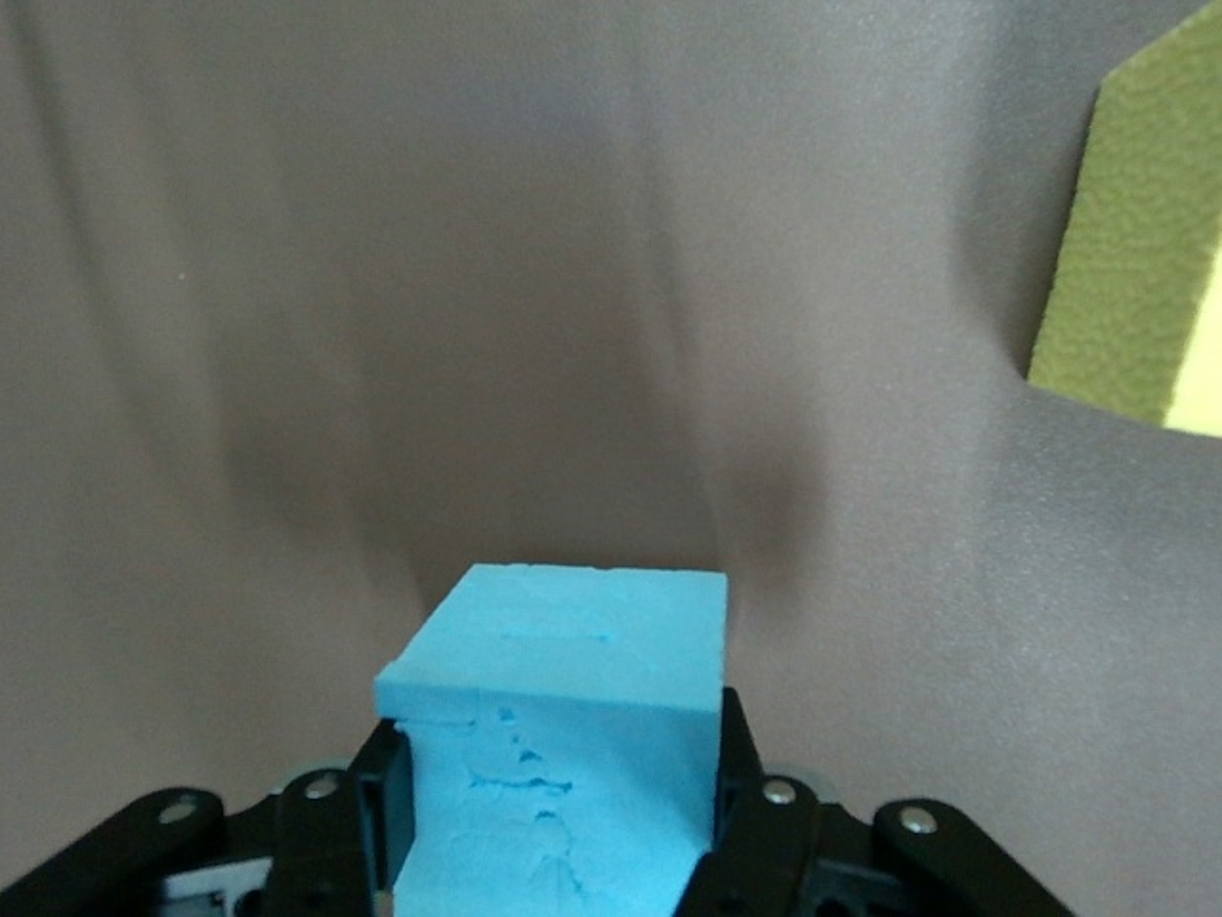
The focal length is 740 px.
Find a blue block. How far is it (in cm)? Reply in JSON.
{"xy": [554, 696], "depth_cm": 12.5}
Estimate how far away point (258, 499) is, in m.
0.20
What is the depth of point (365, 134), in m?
0.17
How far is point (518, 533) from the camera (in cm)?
18.6
